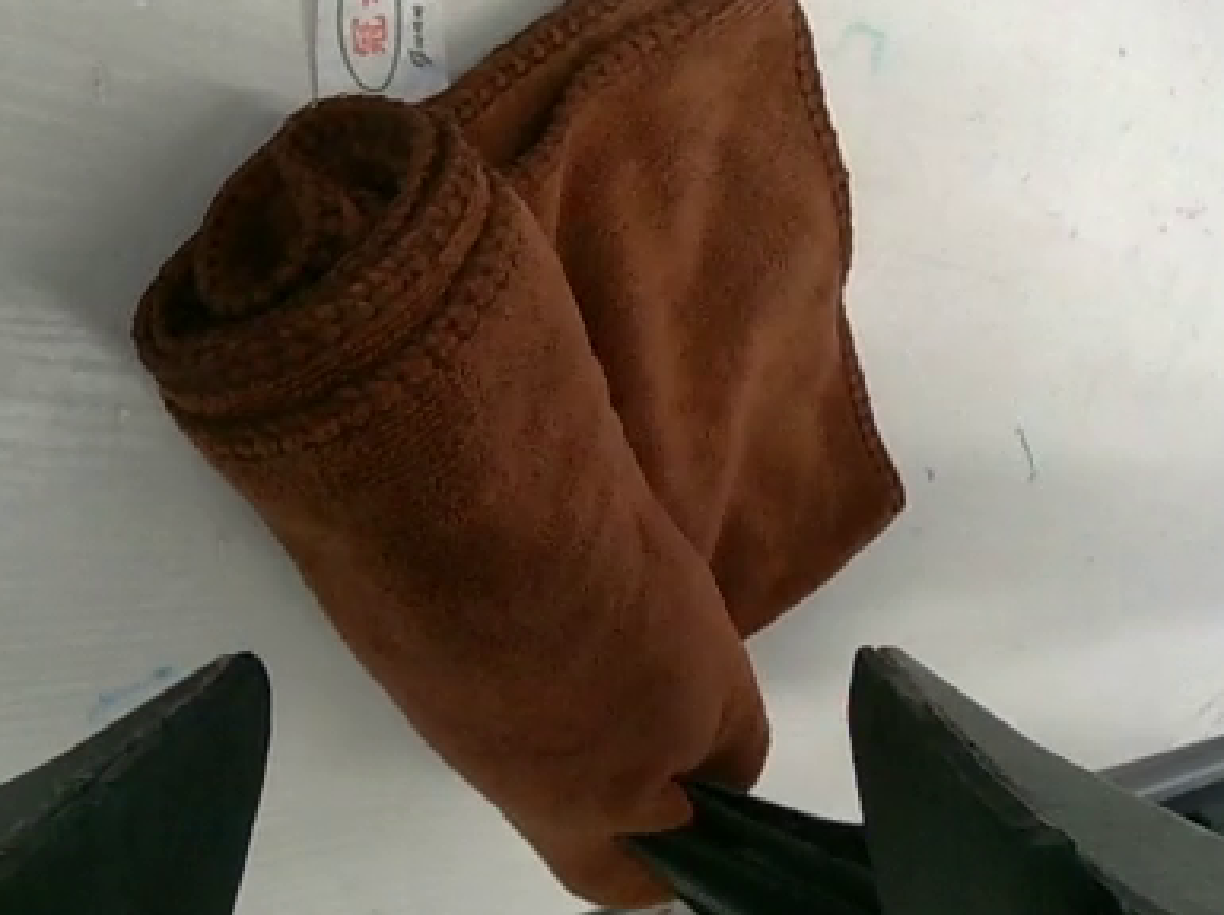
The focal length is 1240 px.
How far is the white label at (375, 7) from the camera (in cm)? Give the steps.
True size ~ 2.0 cm
Edges: (320, 6), (441, 9)
Size in pixels = sqrt((441 - 320)**2 + (9 - 6)**2) = 121 px
Depth = focal length * true size / size in pixels = 1240 * 2.0 / 121 = 20.5 cm
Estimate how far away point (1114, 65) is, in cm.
32.1
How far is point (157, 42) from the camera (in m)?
0.180
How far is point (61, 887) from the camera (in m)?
0.090
